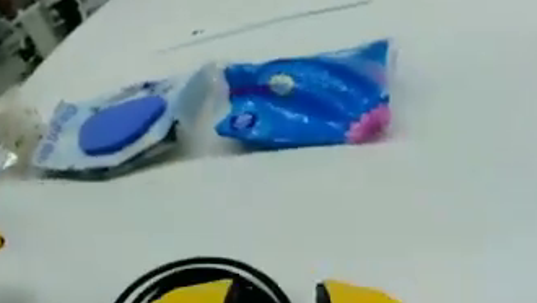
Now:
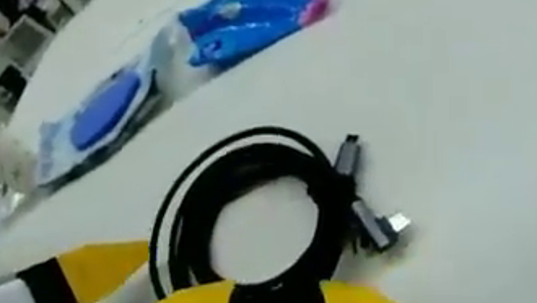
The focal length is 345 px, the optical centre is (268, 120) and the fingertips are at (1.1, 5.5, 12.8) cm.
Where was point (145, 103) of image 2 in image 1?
[158, 146]
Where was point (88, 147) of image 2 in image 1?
[91, 156]
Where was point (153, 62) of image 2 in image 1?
[179, 108]
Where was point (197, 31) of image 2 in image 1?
[239, 90]
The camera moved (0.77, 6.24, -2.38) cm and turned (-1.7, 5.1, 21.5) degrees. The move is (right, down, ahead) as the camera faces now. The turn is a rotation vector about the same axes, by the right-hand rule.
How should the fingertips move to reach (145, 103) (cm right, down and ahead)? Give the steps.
Same point in image 1: (158, 146)
Lens distortion: small
Corrected for the turn = (158, 146) rotated by (1.7, -5.1, -21.5) degrees = (140, 182)
Shift in y = 182 − 103 = 79 px
Pixels from centre = 182 − 120 = 62 px
Depth = (focal length × move down − pixels from centre × move ahead) ÷ shift = (345 × 6.24 − 62 × (-2.38)) ÷ 79 = (2152.8 − (-147.56)) ÷ 79 = 2300.36 ÷ 79 = 29.1 cm
Right of the camera ≈ -10.9 cm
Down from the camera ≈ -1.5 cm
Offset = (right, down, depth) − fingertips = (-10.9, -1.5, 29.1) − (1.1, 5.5, 12.8) = (-12.0, -7.0, 16.3) cm
Between the fingers? no
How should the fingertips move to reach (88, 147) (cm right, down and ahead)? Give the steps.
Same point in image 1: (91, 156)
Lens distortion: too large to triangulate
Estimated depth ≈ 31.2 cm
Right of the camera ≈ -18.1 cm
Down from the camera ≈ 2.7 cm
Offset = (right, down, depth) − fingertips = (-18.1, 2.7, 31.2) − (1.1, 5.5, 12.8) = (-19.2, -2.8, 18.4) cm
Between the fingers? no
